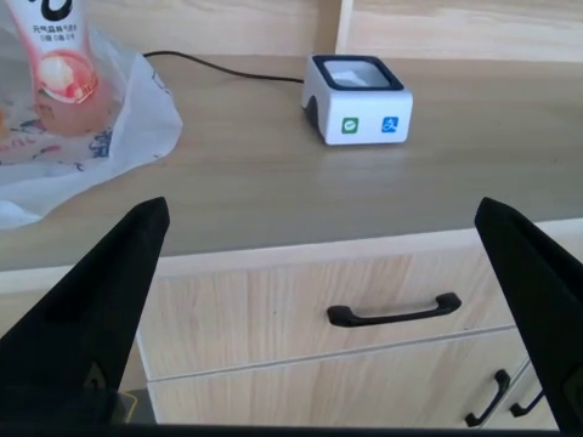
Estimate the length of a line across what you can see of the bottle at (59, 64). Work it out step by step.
Actual span ≈ 5.4 cm
Edges: (32, 71), (93, 56)
Apparent span = sqrt((93 - 32)^2 + (71 - 56)^2) = 63 px
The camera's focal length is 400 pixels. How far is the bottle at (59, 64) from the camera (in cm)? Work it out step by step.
Distance = focal length * actual span / apparent span = 400 * 5.4 / 63 = 34.3 cm
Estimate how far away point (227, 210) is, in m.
0.32
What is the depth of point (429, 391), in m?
0.49
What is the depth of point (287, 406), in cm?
43.8
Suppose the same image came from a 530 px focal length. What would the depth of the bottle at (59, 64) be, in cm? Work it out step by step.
Distance = focal length * actual span / apparent span = 530 * 5.4 / 63 = 45.4 cm
